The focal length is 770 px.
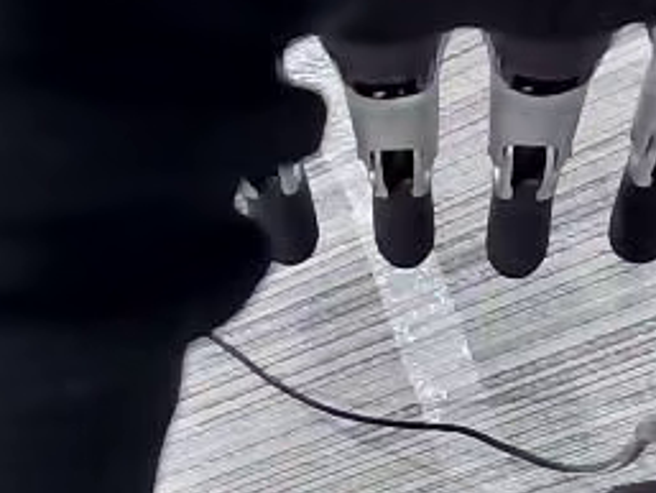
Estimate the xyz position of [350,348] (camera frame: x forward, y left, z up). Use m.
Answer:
(0.629, -0.019, -0.084)

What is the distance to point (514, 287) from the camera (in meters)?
0.598

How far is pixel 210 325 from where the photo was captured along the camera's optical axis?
0.205 feet

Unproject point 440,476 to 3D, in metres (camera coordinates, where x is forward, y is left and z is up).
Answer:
(0.578, -0.088, -0.179)

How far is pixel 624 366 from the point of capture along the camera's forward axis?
555 millimetres

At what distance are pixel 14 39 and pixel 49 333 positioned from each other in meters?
0.018

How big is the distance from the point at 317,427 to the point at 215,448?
3.69 inches

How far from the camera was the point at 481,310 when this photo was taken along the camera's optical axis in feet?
1.975

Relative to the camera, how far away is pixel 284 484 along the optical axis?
0.617 meters

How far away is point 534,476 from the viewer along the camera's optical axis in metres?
0.556

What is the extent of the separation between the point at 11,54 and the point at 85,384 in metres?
0.022

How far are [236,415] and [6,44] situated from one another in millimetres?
621

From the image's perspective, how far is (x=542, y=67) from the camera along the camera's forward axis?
0.404 ft

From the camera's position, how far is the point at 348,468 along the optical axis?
1.979 ft

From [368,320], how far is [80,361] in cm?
58.0

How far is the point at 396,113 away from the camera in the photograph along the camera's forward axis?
148 mm

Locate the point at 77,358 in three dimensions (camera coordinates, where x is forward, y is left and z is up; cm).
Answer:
(5.4, 1.7, -0.8)
